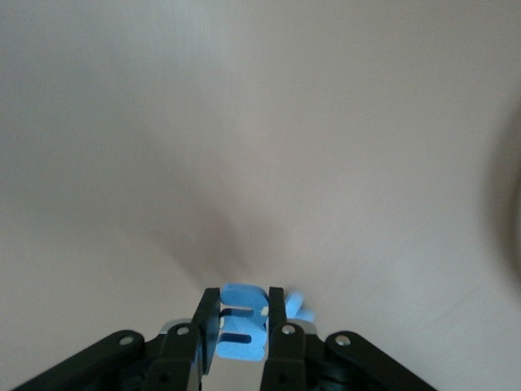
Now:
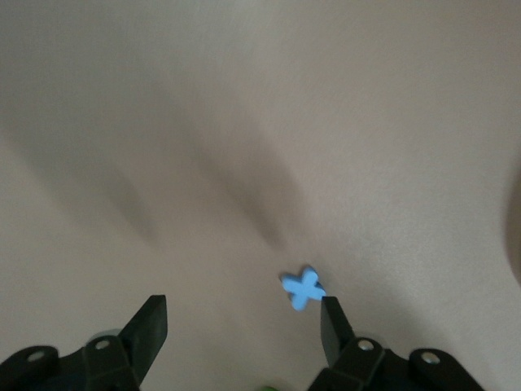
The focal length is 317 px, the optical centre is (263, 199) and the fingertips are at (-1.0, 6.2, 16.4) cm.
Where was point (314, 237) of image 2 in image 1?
[296, 262]
